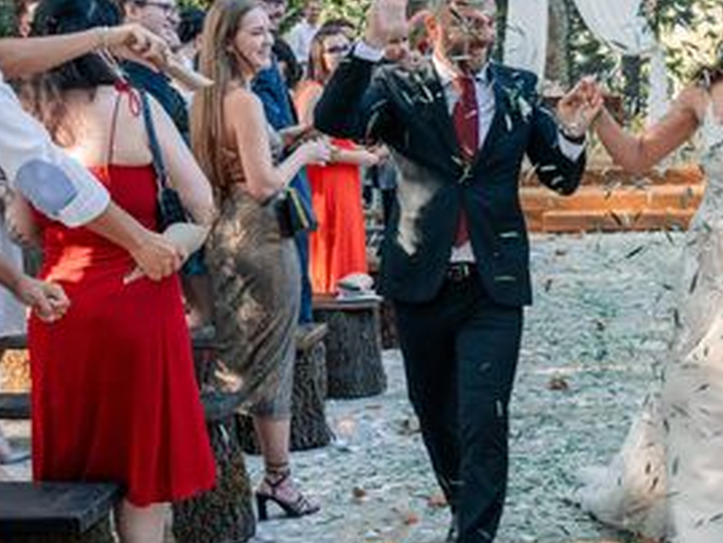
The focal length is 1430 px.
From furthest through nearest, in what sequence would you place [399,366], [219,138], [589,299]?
[589,299] → [399,366] → [219,138]

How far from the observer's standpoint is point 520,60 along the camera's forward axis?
17.1m

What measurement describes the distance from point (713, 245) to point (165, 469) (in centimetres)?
213

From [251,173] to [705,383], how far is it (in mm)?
2098

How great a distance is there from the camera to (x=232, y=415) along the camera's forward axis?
582 cm

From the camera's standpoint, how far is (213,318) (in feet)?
21.4

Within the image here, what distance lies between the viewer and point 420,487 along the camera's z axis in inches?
266

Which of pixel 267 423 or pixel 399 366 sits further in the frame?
pixel 399 366

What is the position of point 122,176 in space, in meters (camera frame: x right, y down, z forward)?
(-0.79, -0.32, 4.90)

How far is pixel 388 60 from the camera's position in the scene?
16.4 ft

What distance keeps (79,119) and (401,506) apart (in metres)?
2.48

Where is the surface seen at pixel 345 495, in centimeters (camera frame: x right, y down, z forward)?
(-7, 103, 670)

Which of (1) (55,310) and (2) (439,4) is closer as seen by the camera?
(1) (55,310)

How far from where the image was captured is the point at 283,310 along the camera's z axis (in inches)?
248

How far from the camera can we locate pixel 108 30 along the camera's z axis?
4.42m

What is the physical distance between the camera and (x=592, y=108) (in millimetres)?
5029

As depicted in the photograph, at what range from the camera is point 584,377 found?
352 inches

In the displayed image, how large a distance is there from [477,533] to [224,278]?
1921 mm

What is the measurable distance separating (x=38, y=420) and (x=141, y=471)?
0.39 meters

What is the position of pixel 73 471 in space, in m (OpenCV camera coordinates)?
(-0.94, 0.66, 4.91)

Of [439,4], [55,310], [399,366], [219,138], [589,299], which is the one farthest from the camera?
[589,299]

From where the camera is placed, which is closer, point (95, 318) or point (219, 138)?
point (95, 318)

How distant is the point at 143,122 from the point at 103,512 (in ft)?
4.22
